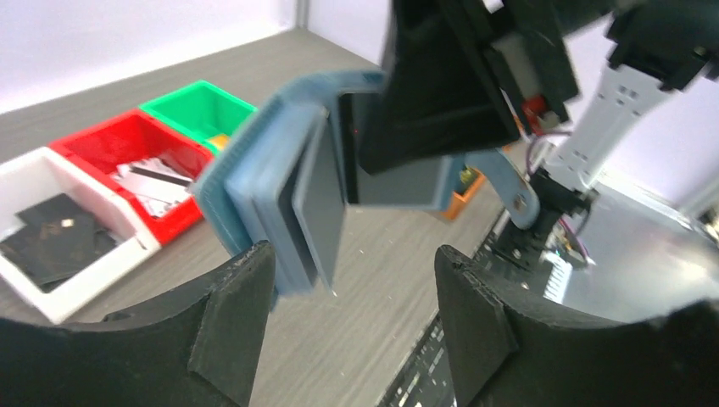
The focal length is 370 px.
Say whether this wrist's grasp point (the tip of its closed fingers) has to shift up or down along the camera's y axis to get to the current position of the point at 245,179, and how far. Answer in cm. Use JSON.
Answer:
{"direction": "up", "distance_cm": 2.8}

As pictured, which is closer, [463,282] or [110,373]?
[110,373]

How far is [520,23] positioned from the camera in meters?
0.107

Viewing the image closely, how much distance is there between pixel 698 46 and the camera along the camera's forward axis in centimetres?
28.3

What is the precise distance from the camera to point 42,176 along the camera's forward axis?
0.436 meters

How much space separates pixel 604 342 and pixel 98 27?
0.830 meters

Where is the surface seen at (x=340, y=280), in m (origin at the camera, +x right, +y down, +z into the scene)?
(-0.024, 0.096, 0.475)

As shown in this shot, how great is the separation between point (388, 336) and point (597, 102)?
343mm

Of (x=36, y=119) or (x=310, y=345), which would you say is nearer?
(x=310, y=345)

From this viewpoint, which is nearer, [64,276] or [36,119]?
[64,276]

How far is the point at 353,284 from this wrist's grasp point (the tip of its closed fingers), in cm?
33.5

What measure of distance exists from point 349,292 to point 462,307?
1.201 feet

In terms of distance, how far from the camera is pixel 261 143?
0.146 metres

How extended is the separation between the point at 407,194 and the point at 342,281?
0.286 metres

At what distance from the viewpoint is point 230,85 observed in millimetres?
743

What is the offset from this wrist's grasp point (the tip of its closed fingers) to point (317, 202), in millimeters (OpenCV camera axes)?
(-16, -19, 17)

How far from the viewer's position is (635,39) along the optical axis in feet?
1.017

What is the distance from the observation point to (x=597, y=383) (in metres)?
0.053

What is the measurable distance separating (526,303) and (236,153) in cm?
11.0

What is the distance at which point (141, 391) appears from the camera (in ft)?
0.197

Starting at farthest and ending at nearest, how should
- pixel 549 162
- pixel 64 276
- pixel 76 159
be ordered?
1. pixel 549 162
2. pixel 76 159
3. pixel 64 276

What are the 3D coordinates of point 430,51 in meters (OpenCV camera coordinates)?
(0.026, -0.057, 0.134)

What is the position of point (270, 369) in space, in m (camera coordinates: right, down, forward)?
(-0.094, 0.172, 0.384)

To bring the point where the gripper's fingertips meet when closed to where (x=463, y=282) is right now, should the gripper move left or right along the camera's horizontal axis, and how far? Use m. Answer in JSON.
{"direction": "right", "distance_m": 0.033}

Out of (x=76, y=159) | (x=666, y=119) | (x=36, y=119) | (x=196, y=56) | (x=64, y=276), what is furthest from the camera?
(x=196, y=56)

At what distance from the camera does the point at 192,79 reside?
0.733 m

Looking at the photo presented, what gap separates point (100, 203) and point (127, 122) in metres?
0.142
